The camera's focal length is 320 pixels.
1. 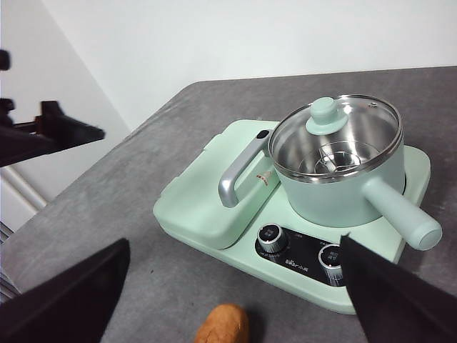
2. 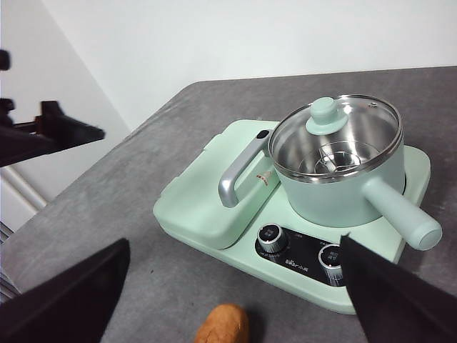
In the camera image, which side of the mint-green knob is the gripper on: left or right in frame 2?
Left.
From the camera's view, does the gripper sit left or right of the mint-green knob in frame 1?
Left.
